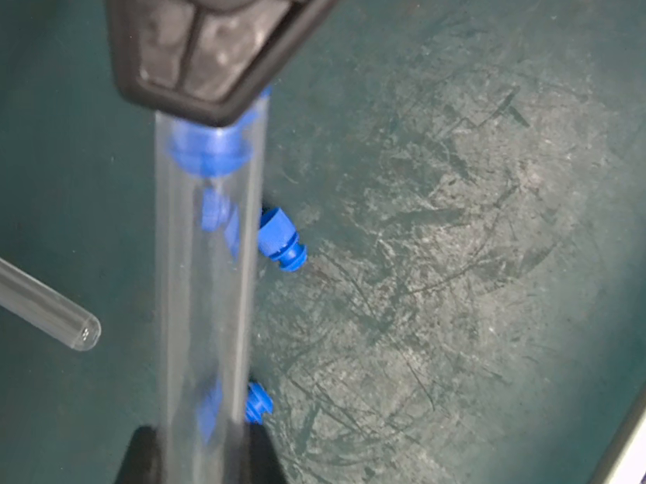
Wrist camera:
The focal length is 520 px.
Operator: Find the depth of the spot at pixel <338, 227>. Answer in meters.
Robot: 0.207 meters
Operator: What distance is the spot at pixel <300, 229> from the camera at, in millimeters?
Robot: 204 millimeters
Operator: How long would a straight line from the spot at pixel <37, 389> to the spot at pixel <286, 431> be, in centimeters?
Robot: 9.6 centimeters
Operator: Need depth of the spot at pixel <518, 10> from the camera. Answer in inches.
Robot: 8.3 inches
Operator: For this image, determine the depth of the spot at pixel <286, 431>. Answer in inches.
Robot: 8.3 inches
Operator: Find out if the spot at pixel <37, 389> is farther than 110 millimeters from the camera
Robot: yep
